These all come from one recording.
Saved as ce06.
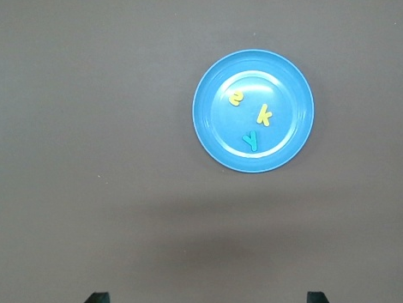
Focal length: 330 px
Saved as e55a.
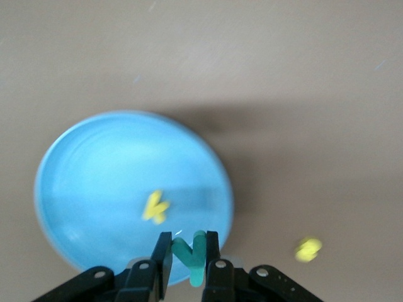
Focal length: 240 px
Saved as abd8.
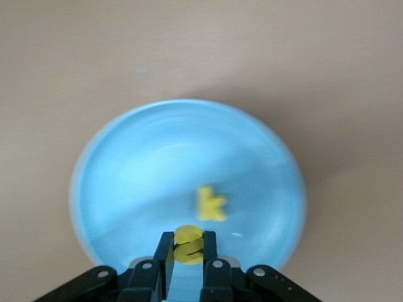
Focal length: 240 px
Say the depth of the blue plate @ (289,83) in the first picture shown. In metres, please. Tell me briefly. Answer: Approximately 0.54 metres.
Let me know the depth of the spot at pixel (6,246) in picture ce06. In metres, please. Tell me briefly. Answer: 0.63 metres, roughly.
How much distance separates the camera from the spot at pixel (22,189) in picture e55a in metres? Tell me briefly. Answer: 0.27 metres, roughly.
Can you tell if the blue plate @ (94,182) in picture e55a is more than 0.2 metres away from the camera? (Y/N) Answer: Y
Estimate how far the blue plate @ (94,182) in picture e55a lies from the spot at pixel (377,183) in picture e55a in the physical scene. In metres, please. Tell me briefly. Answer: roughly 0.30 metres
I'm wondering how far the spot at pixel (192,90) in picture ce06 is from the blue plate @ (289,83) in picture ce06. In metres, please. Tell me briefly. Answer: Best guess: 0.16 metres.
